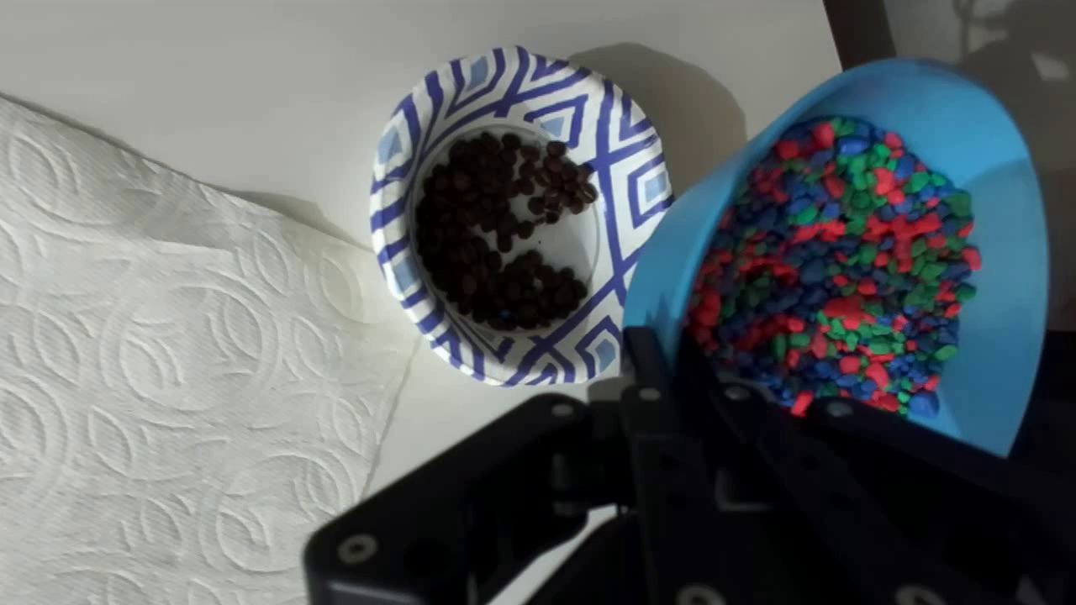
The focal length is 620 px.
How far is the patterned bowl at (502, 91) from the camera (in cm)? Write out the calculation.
Real size ≈ 14.1 cm
Edges: (458, 367), (563, 61)
Size in pixels = √((563 − 458)² + (367 − 61)²) = 324 px
Distance from the camera = focal length × real size / size in pixels = 620 × 14.1 / 324 = 27.0 cm
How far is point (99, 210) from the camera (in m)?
0.215
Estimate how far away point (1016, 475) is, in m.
0.101
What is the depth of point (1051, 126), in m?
0.537
